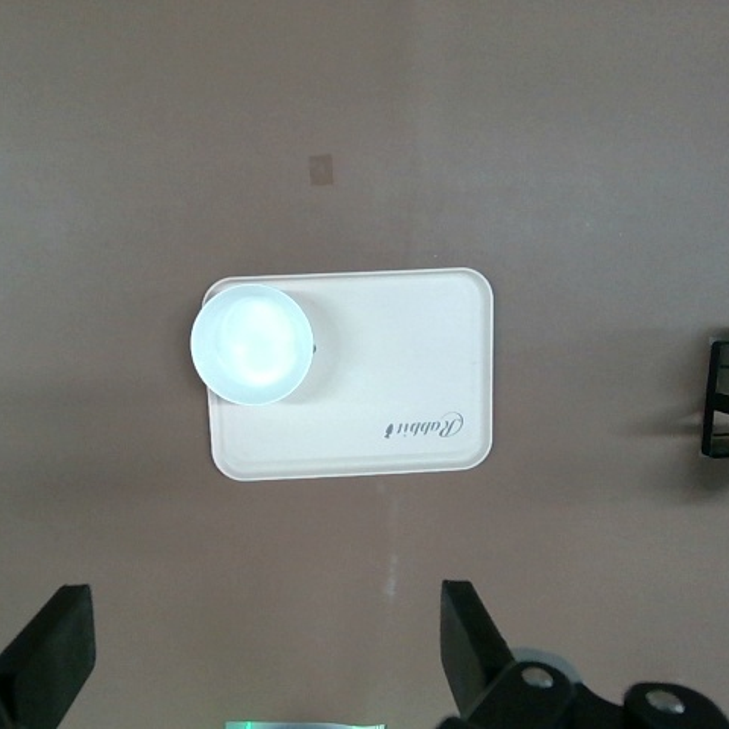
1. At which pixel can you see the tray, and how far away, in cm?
(409, 365), 63.5 centimetres
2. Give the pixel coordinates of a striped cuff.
I'd need a view that shows the striped cuff, and this one doesn't.
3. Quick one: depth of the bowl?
60.9 centimetres.
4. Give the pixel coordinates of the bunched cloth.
I'd need a view that shows the bunched cloth, and this one doesn't.
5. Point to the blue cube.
The camera can't see the blue cube from here.
